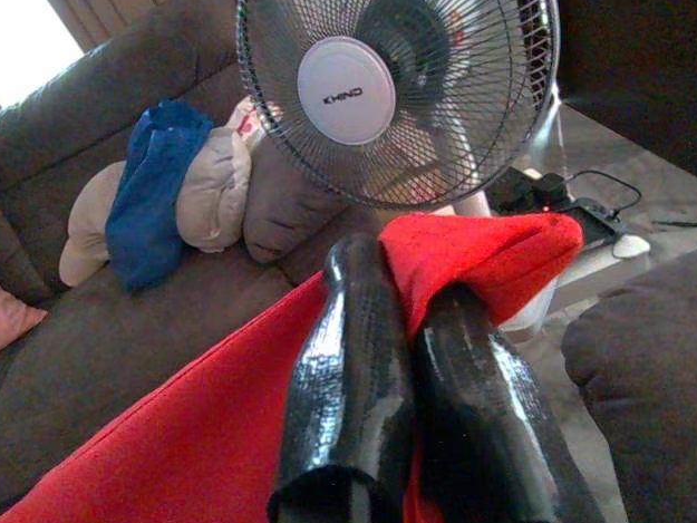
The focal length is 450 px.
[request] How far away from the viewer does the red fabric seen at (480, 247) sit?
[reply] About 6.8 centimetres
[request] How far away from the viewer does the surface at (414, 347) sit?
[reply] About 6.4 centimetres
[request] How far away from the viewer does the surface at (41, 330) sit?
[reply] About 107.4 centimetres
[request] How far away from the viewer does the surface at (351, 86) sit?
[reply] About 42.1 centimetres
